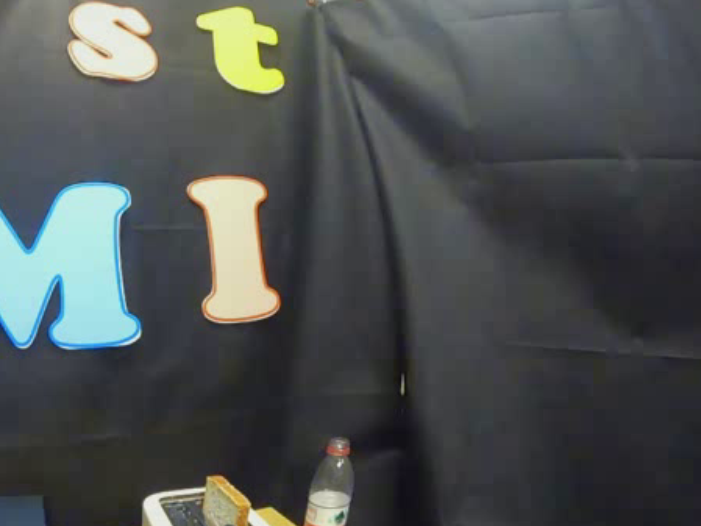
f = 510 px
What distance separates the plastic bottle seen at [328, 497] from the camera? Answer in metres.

0.645 metres

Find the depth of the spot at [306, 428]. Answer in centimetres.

102.0 centimetres

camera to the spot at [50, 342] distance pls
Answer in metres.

0.728 metres

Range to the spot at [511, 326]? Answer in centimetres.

95.2 centimetres

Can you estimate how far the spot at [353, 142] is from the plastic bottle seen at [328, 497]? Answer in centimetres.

88.7 centimetres

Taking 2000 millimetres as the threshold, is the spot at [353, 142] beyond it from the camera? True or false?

False

